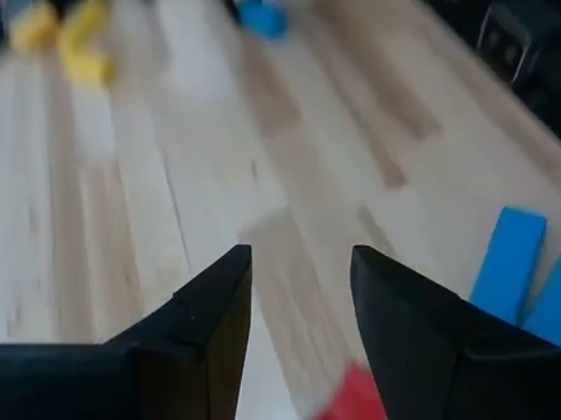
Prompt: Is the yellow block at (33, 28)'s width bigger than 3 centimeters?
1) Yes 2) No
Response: 1)

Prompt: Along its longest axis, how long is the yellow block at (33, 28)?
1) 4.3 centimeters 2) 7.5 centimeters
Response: 2)

